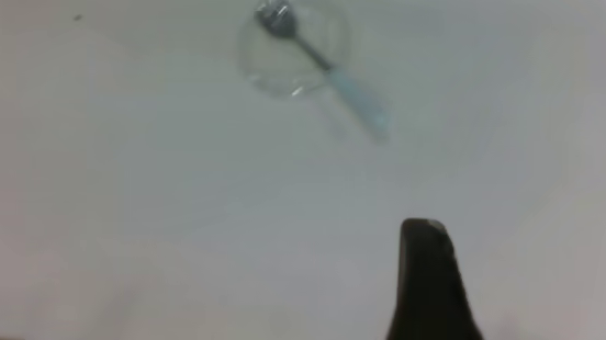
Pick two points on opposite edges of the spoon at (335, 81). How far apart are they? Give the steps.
Actual span ~ 14.2 cm
Edges: (264, 1), (383, 135)
Span in pixels = sqrt((383 - 264)**2 + (135 - 1)**2) = 179 px
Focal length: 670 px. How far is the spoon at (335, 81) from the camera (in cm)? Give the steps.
Depth = focal length * actual span / span in pixels = 670 * 14.2 / 179 = 53.2 cm
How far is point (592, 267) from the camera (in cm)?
45.0
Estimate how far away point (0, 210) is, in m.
0.492
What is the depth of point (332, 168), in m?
0.485
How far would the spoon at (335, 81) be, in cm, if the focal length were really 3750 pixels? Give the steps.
Depth = focal length * actual span / span in pixels = 3750 * 14.2 / 179 = 297.5 cm
